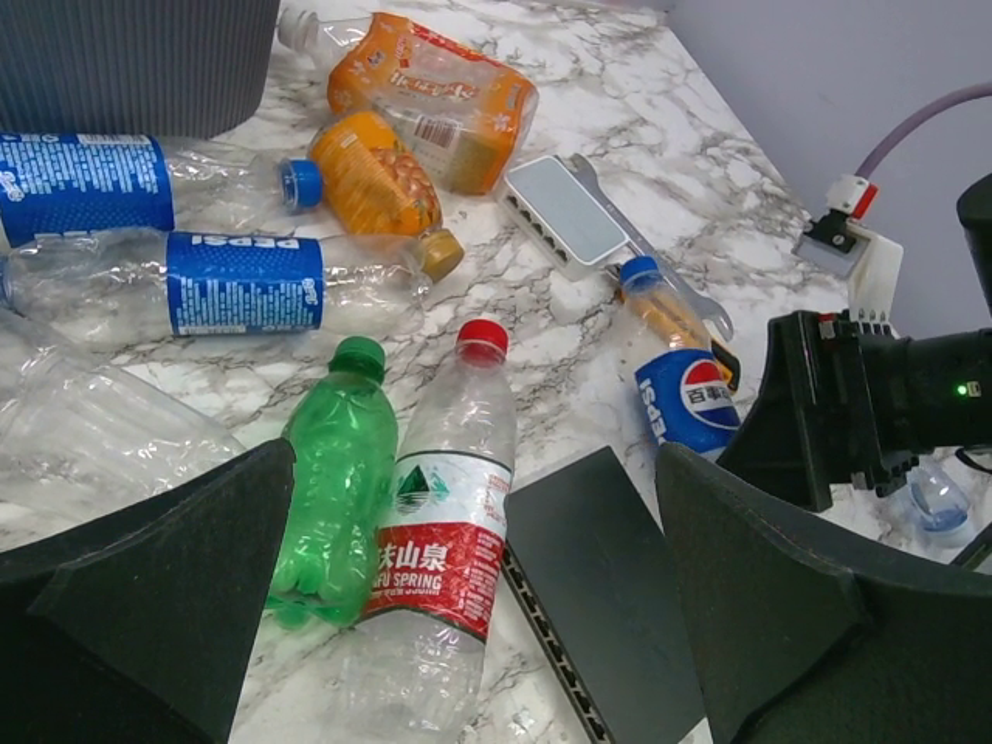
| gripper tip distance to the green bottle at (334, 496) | 14.4 cm. |
